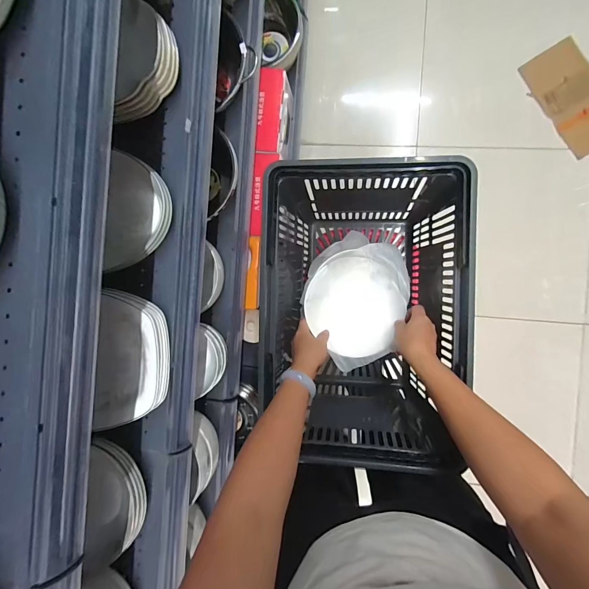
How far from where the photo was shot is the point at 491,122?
5.185 ft

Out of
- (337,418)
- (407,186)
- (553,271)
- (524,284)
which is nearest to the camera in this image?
(407,186)

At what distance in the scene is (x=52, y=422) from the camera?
32.8 centimetres

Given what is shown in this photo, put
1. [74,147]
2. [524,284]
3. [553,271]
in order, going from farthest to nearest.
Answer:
1. [524,284]
2. [553,271]
3. [74,147]

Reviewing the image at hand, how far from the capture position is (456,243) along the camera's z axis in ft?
1.558

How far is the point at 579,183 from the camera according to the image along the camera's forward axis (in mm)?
1022

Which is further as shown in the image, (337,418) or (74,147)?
(337,418)

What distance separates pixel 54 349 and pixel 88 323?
0.036m

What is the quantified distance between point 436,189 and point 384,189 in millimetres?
119

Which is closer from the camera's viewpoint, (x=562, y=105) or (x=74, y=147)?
(x=74, y=147)

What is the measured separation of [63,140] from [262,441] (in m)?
0.377

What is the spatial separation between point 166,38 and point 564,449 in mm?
1581

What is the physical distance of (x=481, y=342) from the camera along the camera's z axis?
1.401 m

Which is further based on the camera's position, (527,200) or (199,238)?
(527,200)

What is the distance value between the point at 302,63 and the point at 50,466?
3.795 ft

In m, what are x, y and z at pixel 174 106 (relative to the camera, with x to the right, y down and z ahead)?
(-0.198, -0.312, 0.526)

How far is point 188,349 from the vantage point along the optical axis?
1.863 feet

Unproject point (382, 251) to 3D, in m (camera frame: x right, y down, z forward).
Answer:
(0.162, -0.079, 0.575)

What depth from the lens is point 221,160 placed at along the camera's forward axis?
0.736 metres

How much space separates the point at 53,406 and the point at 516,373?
1.481 m

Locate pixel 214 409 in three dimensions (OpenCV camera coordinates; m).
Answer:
(-0.183, 0.263, 0.762)

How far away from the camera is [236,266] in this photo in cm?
78.3

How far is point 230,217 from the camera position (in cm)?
76.4
